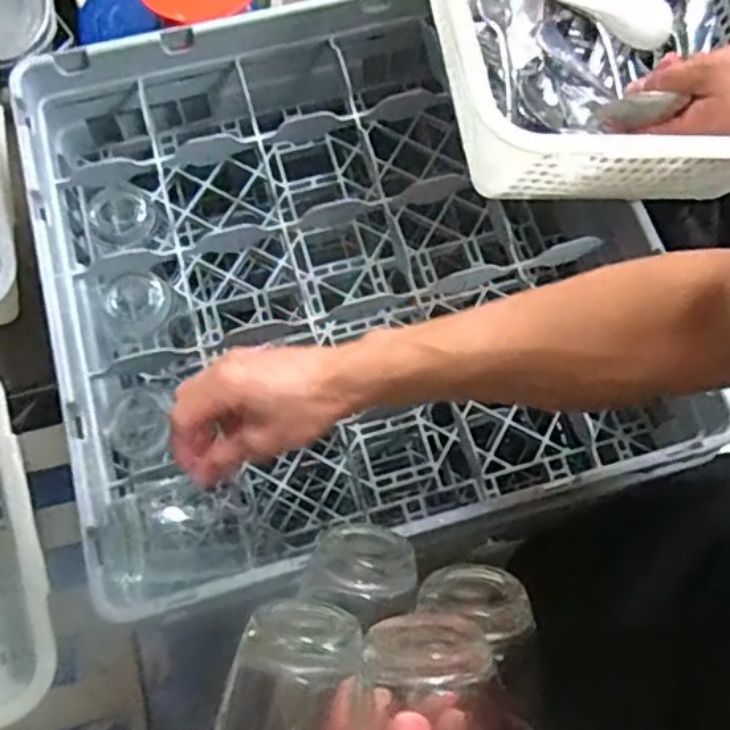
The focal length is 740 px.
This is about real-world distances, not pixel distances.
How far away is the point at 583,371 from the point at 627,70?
333 mm

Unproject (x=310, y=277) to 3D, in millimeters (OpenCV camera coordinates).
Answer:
(-53, -87, 731)

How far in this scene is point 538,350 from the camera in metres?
0.429

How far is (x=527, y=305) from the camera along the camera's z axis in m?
0.442

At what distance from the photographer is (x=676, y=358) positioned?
0.404 m

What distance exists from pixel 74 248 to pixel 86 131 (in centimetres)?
13.4

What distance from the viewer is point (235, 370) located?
0.477m

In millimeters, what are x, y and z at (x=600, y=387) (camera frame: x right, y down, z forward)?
(137, 13, 431)

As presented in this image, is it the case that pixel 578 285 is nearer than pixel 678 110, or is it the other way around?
pixel 578 285

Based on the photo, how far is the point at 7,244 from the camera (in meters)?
0.689

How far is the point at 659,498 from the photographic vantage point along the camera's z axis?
536mm

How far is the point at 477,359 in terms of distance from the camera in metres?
0.442

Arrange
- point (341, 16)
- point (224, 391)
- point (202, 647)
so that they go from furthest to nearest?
1. point (202, 647)
2. point (341, 16)
3. point (224, 391)

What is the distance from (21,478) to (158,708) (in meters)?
0.343

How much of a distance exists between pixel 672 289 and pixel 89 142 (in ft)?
1.949

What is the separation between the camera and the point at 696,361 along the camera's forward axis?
40.1cm

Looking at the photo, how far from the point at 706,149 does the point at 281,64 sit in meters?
0.414

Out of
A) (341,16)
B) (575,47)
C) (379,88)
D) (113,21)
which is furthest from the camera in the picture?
(113,21)

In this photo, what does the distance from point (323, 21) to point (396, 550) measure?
512 millimetres

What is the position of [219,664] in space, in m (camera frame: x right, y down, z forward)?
(-0.171, 0.351, 0.879)

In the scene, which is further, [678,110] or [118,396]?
[118,396]

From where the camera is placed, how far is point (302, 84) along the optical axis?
74.7 centimetres
